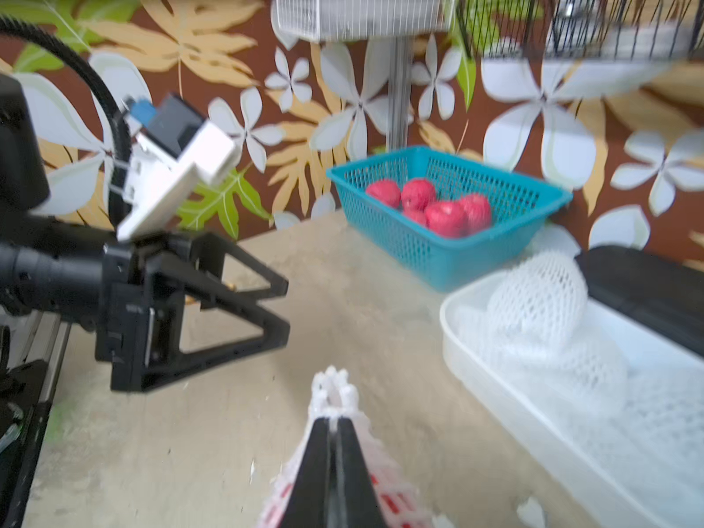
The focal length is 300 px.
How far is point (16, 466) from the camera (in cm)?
29.6
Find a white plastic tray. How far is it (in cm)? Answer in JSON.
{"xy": [602, 495], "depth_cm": 20.4}
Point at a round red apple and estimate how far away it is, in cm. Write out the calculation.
Pixel: (445, 213)
Endpoints: (426, 219), (466, 219)
Size in the image = 466 - 426 = 40 px
Actual size ~ 6.4 cm
Distance = focal length * actual size / size in the image = 300 * 6.4 / 40 = 48.0 cm
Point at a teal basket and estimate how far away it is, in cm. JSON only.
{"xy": [448, 263], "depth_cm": 39.7}
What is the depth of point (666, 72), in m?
0.35
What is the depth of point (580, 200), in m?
0.46
